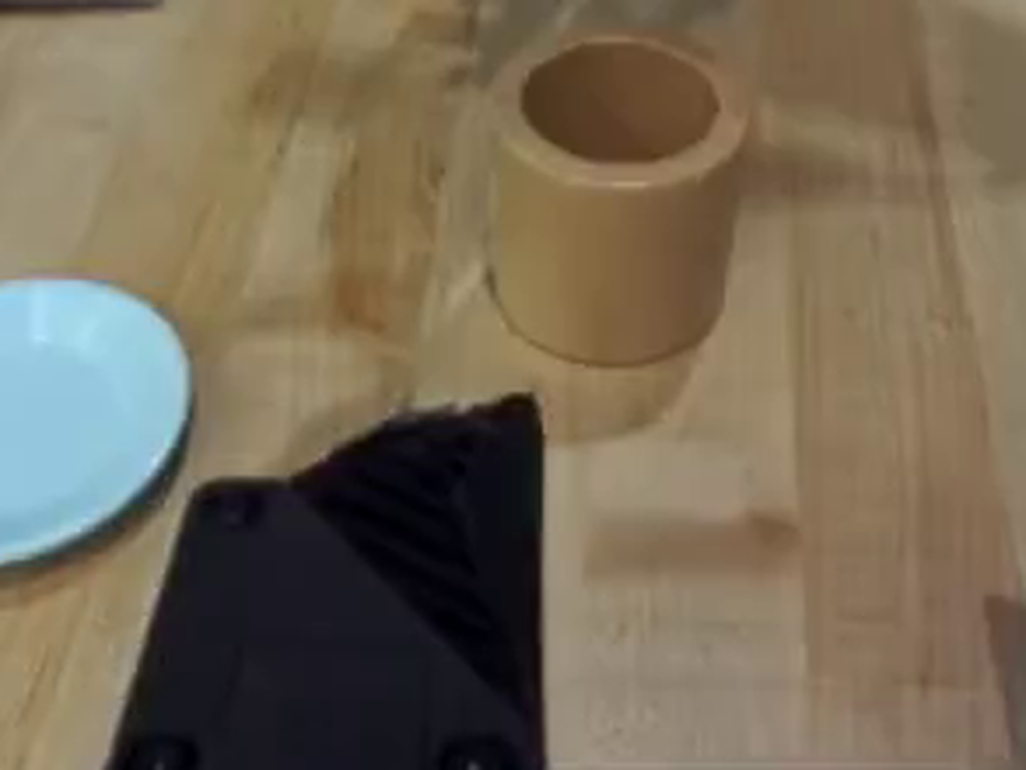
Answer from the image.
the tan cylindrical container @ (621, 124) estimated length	7.6 cm
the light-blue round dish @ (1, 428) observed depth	28.4 cm
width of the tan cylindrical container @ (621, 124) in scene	5.2 cm
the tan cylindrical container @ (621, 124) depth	30.6 cm
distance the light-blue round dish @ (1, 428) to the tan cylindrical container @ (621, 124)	15.8 cm
